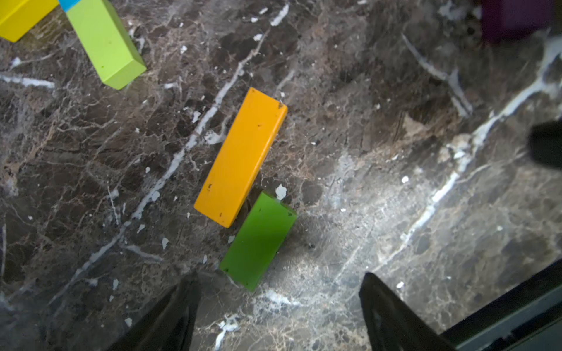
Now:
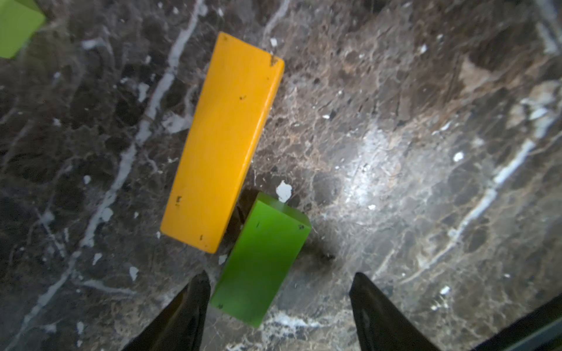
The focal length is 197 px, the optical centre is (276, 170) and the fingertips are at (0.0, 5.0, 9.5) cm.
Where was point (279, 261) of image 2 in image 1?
[273, 239]
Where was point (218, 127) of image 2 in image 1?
[242, 142]
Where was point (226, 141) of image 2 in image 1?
[246, 151]
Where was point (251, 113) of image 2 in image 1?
[263, 135]
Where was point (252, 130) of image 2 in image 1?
[263, 146]
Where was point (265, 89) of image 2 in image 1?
[274, 121]
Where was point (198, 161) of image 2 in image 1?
[225, 162]
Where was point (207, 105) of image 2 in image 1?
[236, 128]
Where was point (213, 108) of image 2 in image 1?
[239, 130]
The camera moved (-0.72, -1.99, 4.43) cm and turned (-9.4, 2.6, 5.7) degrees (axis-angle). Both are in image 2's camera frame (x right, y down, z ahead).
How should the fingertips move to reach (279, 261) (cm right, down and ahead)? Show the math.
In image 1: (273, 239)
Lens distortion: small
With the camera's turn undone = (273, 239) rotated by (9.4, -2.6, -5.7) degrees = (269, 205)
Disparity in y = 205 - 261 = -56 px
Pixels from centre = 205 - 170 = 35 px
Depth = (focal length * move down - pixels from centre * move ahead) / disparity = (197 * (-1.99) - 35 * 4.43) / (-56) = (-392.03 - 155.05) / (-56) = -547.08 / (-56) = 9.8 cm
Right of the camera: about 0.2 cm
Down from the camera: about 4.2 cm
From the fingertips = (right, down, depth) - fingertips = (0.2, 4.2, 9.8) - (0.0, 5.0, 9.5) = (0.2, -0.8, 0.3) cm
If I closed now, would that point be between the fingertips? maybe
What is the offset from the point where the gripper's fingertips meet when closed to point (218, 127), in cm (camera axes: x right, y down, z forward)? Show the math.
In image 1: (242, 142)
Lens distortion: small
With the camera's turn undone = (242, 142) rotated by (9.4, -2.6, -5.7) degrees = (227, 112)
Disparity in y = 112 - 127 = -15 px
Pixels from centre = 112 - 170 = -58 px
Depth = (focal length * move down - pixels from centre * move ahead) / disparity = (197 * (-1.99) - (-58) * 4.43) / (-15) = (-392.03 - (-256.94)) / (-15) = -135.09 / (-15) = 9.0 cm
Right of the camera: about -2.6 cm
Down from the camera: about -1.8 cm
From the fingertips = (right, down, depth) - fingertips = (-2.6, -1.8, 9.0) - (0.0, 5.0, 9.5) = (-2.6, -6.8, -0.5) cm
If I closed now, would that point be between the fingertips? no
